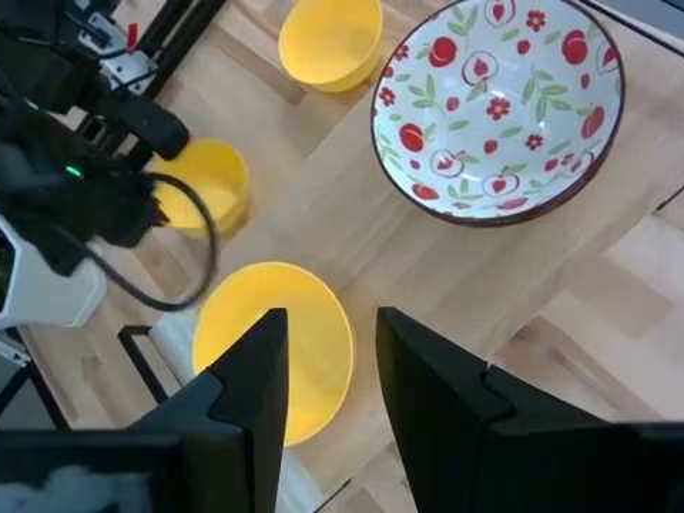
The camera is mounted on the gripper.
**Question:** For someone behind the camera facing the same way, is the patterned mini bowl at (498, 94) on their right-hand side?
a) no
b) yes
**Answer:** b

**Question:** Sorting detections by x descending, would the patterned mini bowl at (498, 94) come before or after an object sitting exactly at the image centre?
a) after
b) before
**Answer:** b

